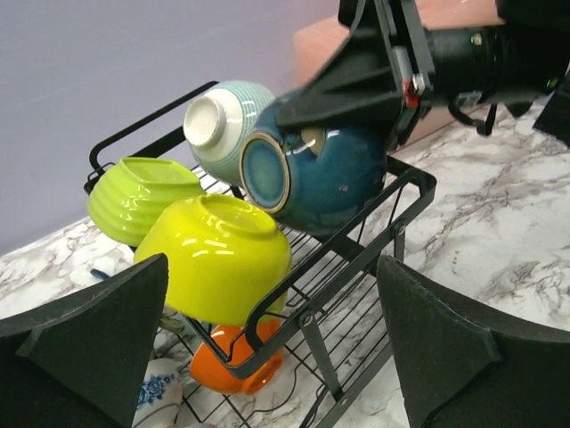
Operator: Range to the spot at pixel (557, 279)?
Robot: 446 millimetres
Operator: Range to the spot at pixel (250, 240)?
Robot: 219 millimetres
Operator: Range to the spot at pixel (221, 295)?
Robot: 206 millimetres
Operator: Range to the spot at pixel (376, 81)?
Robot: 222 millimetres
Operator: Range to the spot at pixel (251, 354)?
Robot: 202 millimetres
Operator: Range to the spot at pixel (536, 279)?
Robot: 451 millimetres
